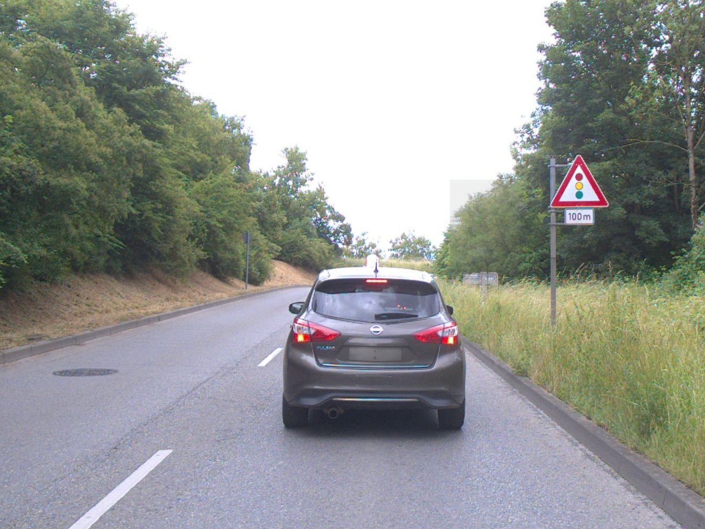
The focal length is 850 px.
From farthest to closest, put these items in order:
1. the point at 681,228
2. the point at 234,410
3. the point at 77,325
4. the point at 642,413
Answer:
the point at 681,228, the point at 77,325, the point at 234,410, the point at 642,413

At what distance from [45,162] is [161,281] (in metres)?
16.0

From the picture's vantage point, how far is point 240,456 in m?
6.97

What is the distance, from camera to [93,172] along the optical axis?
60.4 feet

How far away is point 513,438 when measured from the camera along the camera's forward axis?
7.77 meters

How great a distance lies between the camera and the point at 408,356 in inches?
298

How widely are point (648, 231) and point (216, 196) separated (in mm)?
17588

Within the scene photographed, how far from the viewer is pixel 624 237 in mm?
31552

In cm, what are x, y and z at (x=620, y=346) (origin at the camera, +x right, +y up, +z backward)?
(273, -80, -846)

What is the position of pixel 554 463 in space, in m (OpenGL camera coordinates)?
(1.63, -1.53, -6.74)

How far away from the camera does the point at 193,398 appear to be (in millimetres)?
10004

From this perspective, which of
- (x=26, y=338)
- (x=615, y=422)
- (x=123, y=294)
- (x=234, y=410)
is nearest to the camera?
(x=615, y=422)

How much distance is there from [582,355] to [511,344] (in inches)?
107

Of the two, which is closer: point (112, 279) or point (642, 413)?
point (642, 413)

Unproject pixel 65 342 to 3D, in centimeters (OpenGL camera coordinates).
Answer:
(-498, -129, -1515)

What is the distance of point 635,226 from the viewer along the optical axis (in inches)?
1260

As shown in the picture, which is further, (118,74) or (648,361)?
(118,74)

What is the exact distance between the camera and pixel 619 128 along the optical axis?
3494 cm

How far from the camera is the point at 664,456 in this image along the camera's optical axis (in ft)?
20.0

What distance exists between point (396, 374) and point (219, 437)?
1686mm

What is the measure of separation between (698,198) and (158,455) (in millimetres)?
27256

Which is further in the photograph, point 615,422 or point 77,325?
point 77,325

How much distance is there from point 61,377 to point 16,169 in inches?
214
